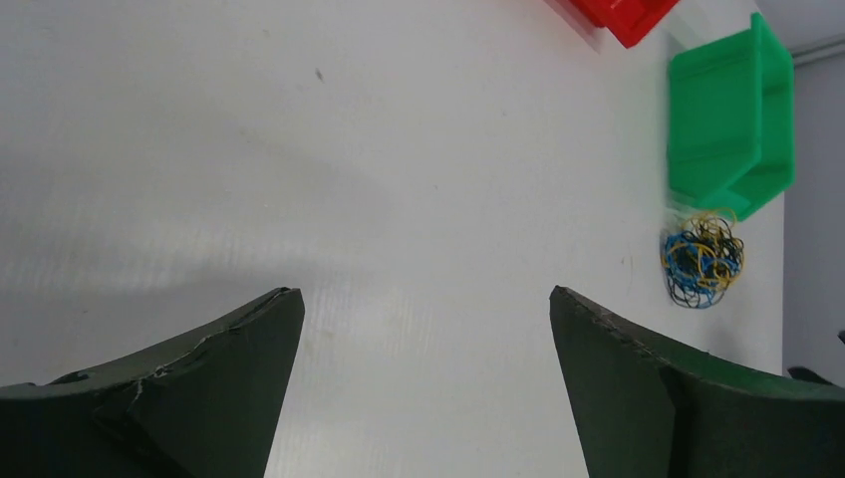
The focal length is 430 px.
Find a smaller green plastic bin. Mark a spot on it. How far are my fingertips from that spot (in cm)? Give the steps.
Where the fingertips would meet: pixel (424, 297), depth ≈ 14.9 cm
Smaller green plastic bin: pixel (731, 77), depth ≈ 40.5 cm
Forward = object depth − fingertip depth = 40.5 − 14.9 = 25.6 cm
Right of the fingertips ≈ 28.9 cm
Down from the fingertips ≈ -17.7 cm
Straight-line distance = √(forward² + right² + down²) = √(25.6² + 28.9² + (-17.7)²) = 42.5 cm
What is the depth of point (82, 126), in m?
0.155
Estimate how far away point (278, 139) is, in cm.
19.9
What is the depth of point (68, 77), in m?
0.154
